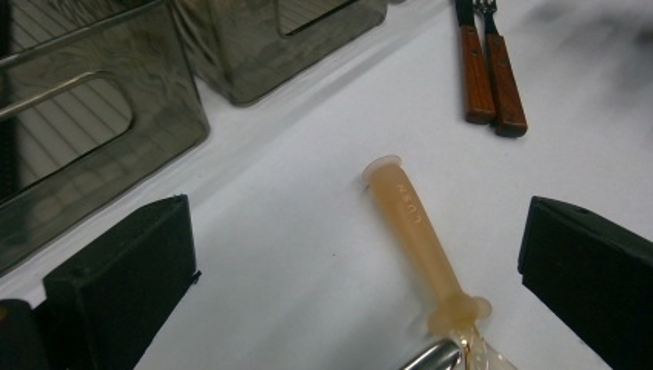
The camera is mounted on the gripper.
[request] Compare point 396,144 with point 213,292: which one is closer to the camera?
[reply] Point 213,292.
[request] How far is point 177,230 from me, looking through this camera, in centimeters?
[reply] Roughly 8.0 cm.
[request] Looking at this photo, what's the depth of point 545,336, in centimeters?
[reply] Roughly 13.1 cm.
[request] How far is point 307,124 from me, looking through this camera, in centimeters?
[reply] Roughly 19.5 cm.
[request] What's the z-distance of point 607,82 from the camera, in centimeters?
[reply] Roughly 22.8 cm.
[request] What depth would a depth sensor at the camera report for point 316,122, in centimeters?
[reply] Roughly 19.6 cm.
